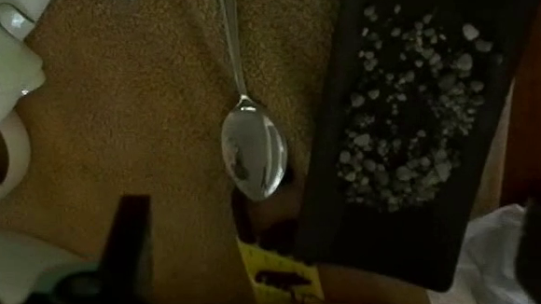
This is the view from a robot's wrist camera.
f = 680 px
The surface at column 320, row 136 lies at a distance from the surface at column 182, row 208 of about 5 inches.
In camera coordinates, the surface at column 380, row 0 has a depth of 15 inches.
In the real scene, the surface at column 91, row 167 and the surface at column 53, row 107 are separated by 2 inches, point to point.
The estimated depth of the surface at column 320, row 136 from the camera is 17 inches.
Measured in 3D, the distance from the surface at column 141, row 108 to the surface at column 224, row 298 is 6 inches.
